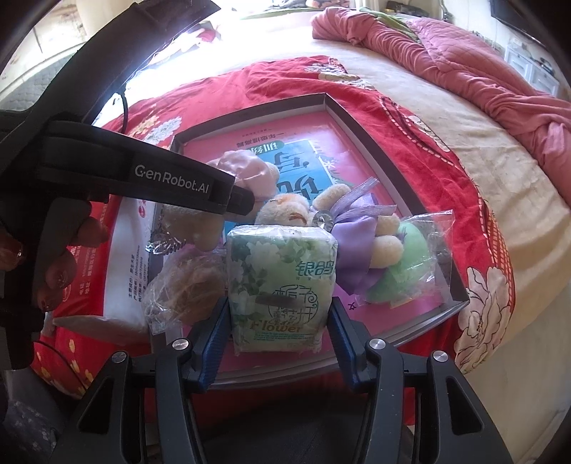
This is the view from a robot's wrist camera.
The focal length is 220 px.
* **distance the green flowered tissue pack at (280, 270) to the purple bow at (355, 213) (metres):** 0.056
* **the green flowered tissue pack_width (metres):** 0.051
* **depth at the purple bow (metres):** 0.121
